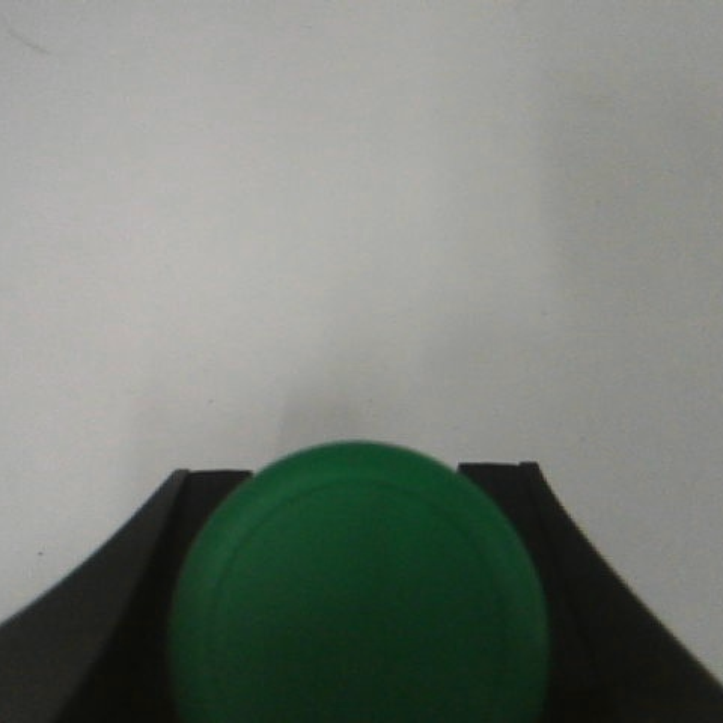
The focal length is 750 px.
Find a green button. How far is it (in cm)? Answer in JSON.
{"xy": [360, 588], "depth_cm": 7.8}
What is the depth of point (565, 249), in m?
0.184
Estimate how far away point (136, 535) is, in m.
0.094
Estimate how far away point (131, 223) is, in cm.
18.2
